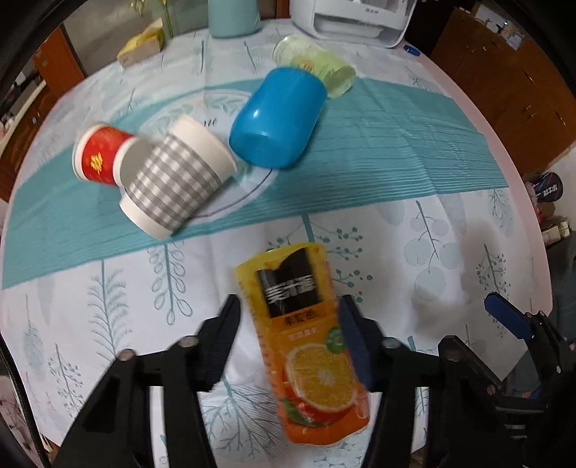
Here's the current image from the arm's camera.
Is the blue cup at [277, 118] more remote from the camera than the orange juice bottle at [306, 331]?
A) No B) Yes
B)
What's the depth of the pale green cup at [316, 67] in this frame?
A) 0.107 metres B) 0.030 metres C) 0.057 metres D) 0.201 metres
D)
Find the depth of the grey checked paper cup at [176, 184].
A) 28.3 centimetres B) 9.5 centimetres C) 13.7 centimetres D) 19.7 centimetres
C)
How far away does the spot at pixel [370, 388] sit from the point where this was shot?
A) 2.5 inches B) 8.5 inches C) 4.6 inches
A)
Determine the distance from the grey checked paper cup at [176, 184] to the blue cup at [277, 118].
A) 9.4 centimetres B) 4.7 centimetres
A)
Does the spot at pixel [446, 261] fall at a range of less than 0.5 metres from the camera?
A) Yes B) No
A)
